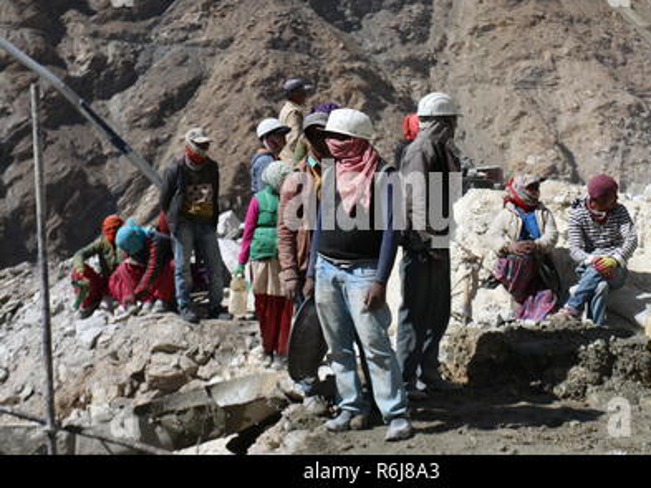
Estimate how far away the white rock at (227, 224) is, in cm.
1118.8
